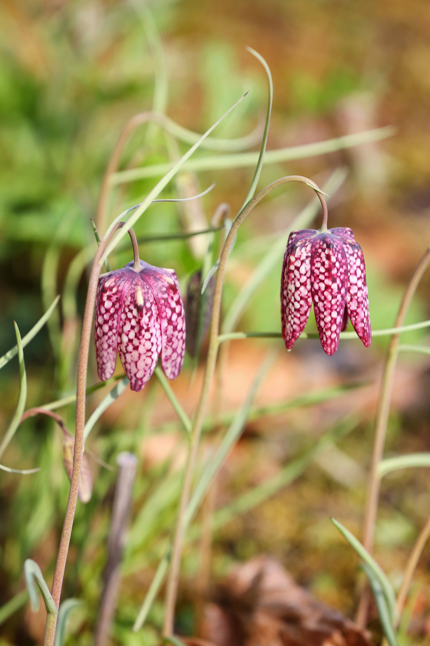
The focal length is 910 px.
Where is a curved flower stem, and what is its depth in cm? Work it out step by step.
Location: (205, 395)
Edges: (163, 630), (269, 185)
Size in pixels = √((269 - 163)² + (630 - 185)²) = 457 px
Physical size ≈ 13.3 cm
Depth = focal length · physical size / size in pixels = 910 · 13.3 / 457 = 26.5 cm
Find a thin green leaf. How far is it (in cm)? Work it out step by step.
Location: (254, 157)
Edges: (111, 180), (393, 134)
Size in pixels = √((393 - 111)² + (180 - 134)²) = 286 px
Physical size ≈ 9.9 cm
Depth = focal length · physical size / size in pixels = 910 · 9.9 / 286 = 31.5 cm
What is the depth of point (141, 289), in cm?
23.9
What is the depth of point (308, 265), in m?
0.242
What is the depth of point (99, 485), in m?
0.356
